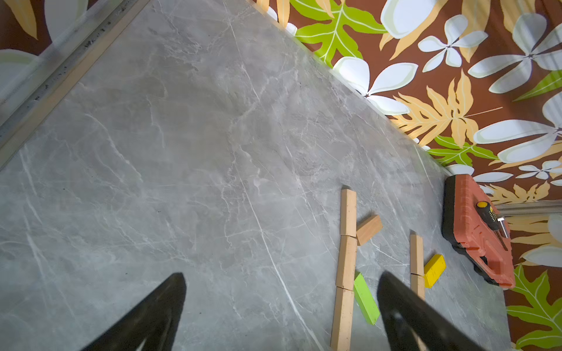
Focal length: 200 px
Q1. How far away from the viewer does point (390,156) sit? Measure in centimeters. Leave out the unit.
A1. 47.1

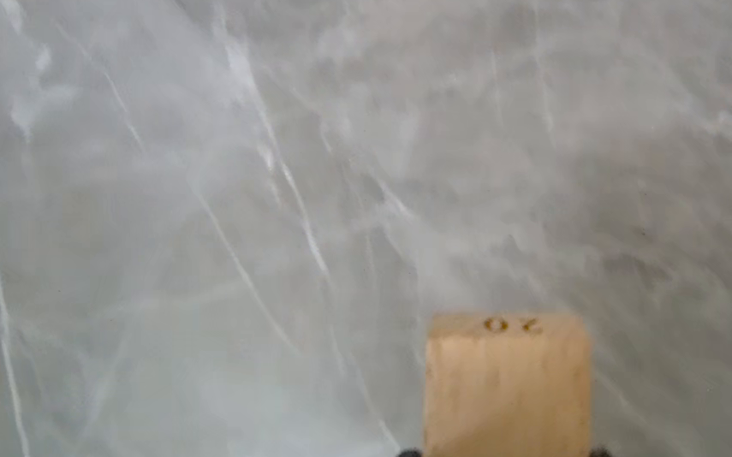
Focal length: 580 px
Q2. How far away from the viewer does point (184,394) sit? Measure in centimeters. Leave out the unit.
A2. 18.2

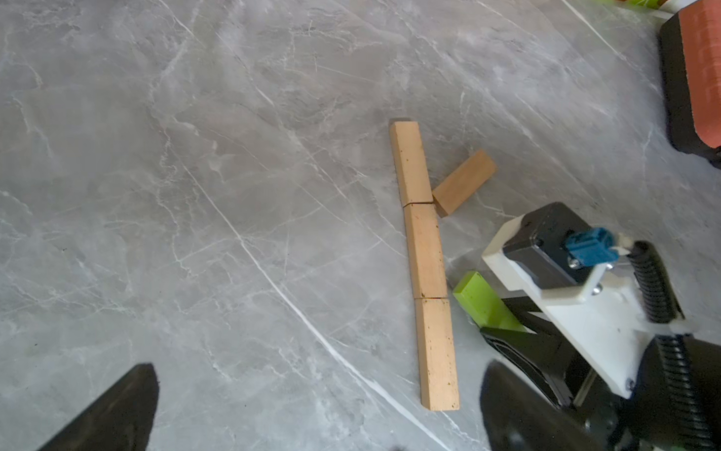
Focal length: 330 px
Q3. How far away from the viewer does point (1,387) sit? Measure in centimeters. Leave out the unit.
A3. 19.5

